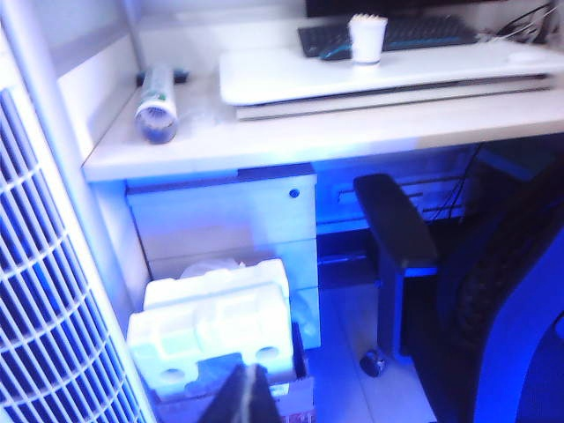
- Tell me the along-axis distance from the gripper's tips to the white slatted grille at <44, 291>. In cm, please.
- Close to 20.7 cm.
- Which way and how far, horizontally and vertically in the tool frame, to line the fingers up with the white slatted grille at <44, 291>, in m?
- Shift 0.207 m left and 0.151 m down.
